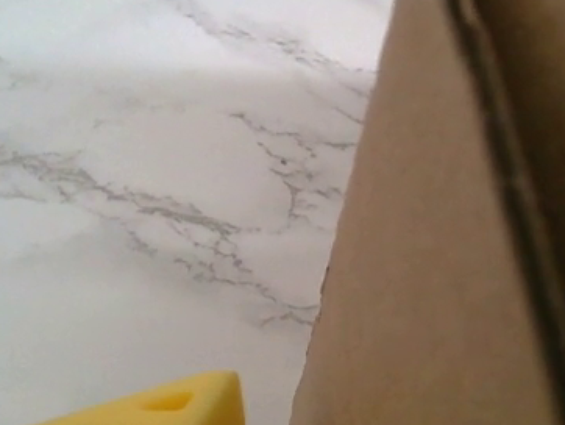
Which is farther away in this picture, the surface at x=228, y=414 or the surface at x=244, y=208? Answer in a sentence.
The surface at x=244, y=208 is further away.

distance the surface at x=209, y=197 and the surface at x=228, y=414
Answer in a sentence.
My estimate is 5 inches.

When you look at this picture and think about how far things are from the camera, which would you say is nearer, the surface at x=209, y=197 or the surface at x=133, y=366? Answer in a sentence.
It's the surface at x=133, y=366.

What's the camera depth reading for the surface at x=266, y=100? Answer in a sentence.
The camera is 10 inches from the surface at x=266, y=100.

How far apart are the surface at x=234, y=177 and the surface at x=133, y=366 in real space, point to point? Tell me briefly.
Somewhere around 3 inches.

